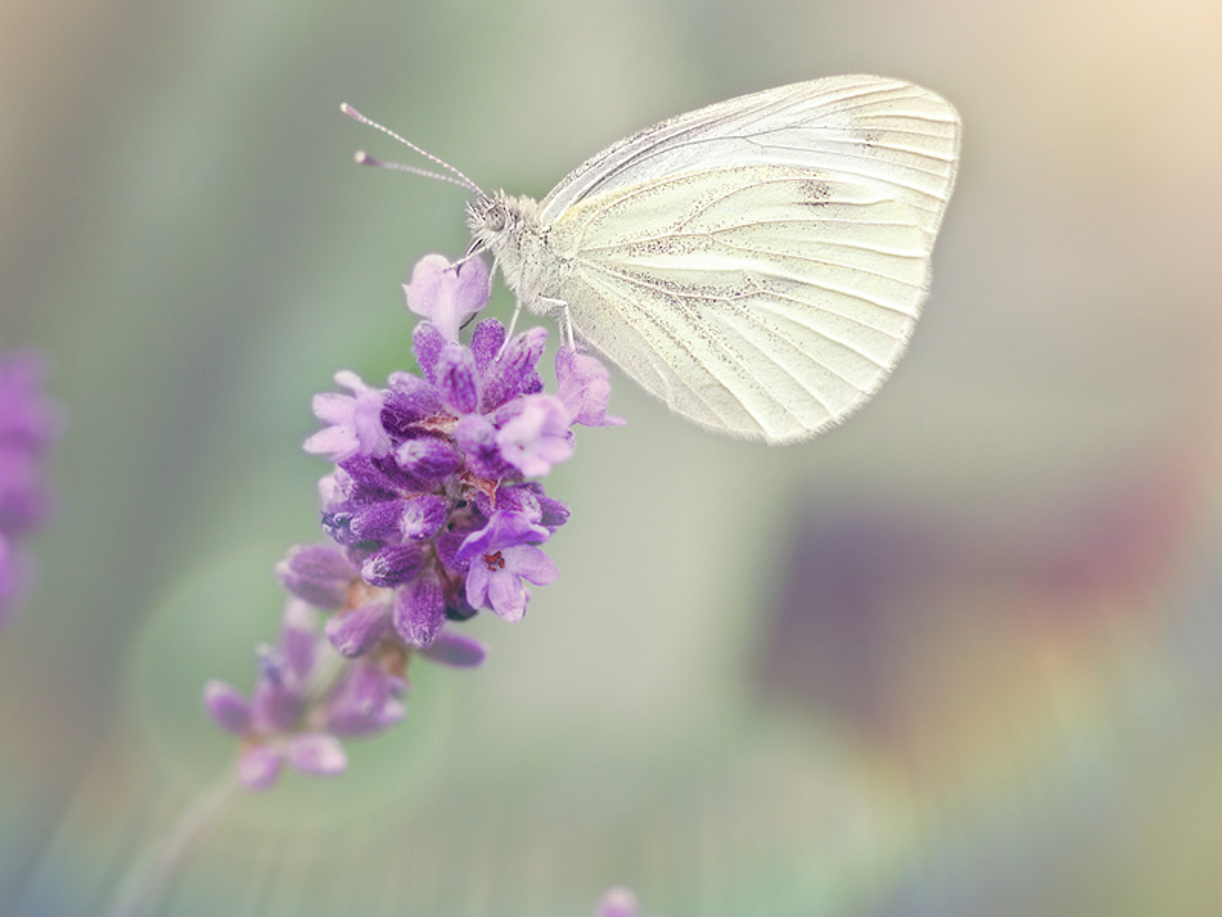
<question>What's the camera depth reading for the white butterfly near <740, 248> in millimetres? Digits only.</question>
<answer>103</answer>
